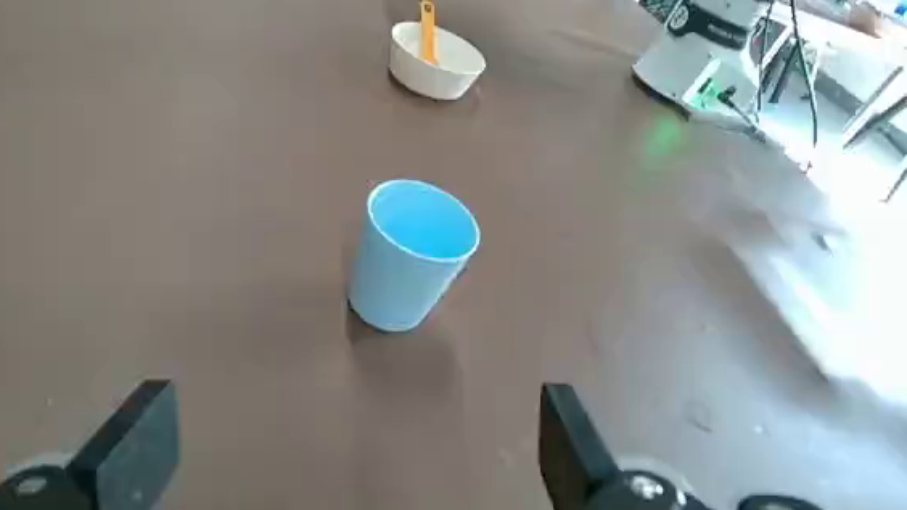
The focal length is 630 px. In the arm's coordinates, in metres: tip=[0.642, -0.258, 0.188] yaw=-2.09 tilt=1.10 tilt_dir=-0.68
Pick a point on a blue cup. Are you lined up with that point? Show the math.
Blue cup: at (409, 261)
Going straight down, the gripper lands: below the image
Offset right in the image ≈ 0.049 m
Offset up in the image ≈ 0.180 m
Image right, in the arm's axes = (cos(yaw), sin(yaw)) = (cos(-2.09), sin(-2.09)) = (-0.496, -0.868)
Image up, in the arm's axes = (-sin(yaw), cos(yaw)) = (0.868, -0.496)
Move = offset right × image right + offset up × image up = 0.049 × (-0.496, -0.868) + 0.180 × (0.868, -0.496) = (0.132, -0.132) m
Target = tip + move = (0.642, -0.258) + (0.132, -0.132) = (0.774, -0.390) m
Length of the move = √(0.132² + (-0.132)²) = 0.187 m
Lined up (within 0.02 m)? 0.187 ≥ 0.02, so no
